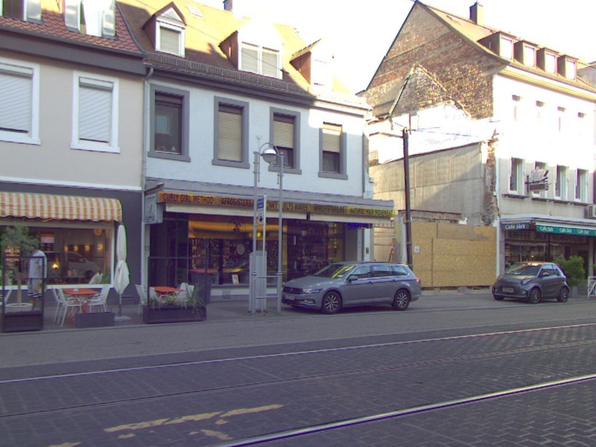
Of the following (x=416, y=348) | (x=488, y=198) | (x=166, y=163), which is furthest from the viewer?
(x=488, y=198)

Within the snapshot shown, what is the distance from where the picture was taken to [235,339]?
9238mm

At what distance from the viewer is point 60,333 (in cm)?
949

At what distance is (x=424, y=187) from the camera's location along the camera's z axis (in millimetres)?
29741

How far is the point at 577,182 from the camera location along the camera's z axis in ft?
104

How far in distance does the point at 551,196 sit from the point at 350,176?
544 inches

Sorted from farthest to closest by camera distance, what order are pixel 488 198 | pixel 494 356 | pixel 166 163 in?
pixel 488 198, pixel 166 163, pixel 494 356

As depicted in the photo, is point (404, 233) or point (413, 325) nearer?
point (413, 325)

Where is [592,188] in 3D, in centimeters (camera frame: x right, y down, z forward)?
(1659, -185, 3204)

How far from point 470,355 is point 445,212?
1765 cm

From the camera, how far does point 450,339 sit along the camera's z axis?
9.30m

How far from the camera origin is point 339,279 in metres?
15.5

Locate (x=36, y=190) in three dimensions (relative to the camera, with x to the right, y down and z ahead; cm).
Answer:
(-733, -89, 1420)

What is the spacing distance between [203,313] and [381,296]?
593 centimetres

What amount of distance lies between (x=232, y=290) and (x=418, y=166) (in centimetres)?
1568

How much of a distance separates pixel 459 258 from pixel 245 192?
12.7m

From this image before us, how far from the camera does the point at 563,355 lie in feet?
26.2

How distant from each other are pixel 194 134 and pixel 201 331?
8926 mm

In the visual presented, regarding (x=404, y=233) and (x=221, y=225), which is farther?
(x=404, y=233)

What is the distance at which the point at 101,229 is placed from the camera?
1627 cm

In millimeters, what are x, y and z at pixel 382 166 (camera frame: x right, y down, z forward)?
(4944, -3212, 32377)

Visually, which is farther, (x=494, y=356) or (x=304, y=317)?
(x=304, y=317)

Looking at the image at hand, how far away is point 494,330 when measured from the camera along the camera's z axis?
419 inches
